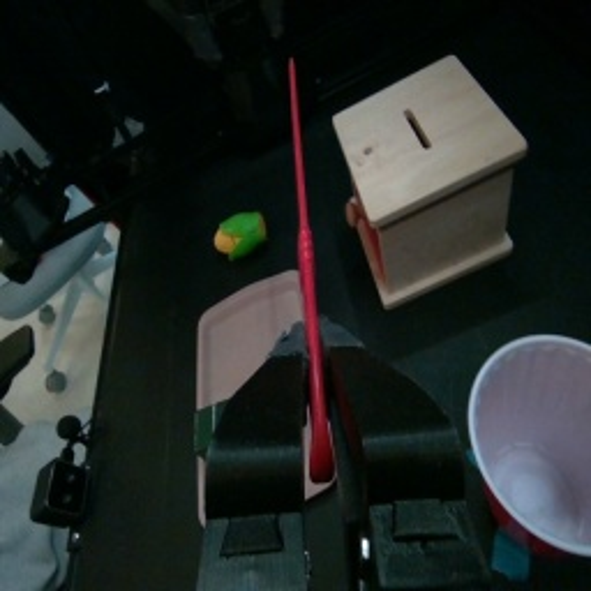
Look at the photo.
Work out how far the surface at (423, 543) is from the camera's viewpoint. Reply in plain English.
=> Around 69 millimeters.
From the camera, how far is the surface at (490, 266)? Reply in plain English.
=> I'd say 348 millimeters.
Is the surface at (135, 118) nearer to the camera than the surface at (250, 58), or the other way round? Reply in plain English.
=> Pretty sure it's the surface at (250, 58).
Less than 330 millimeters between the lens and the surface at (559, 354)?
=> Yes.
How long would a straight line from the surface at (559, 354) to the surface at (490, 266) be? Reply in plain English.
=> That's roughly 135 millimeters.
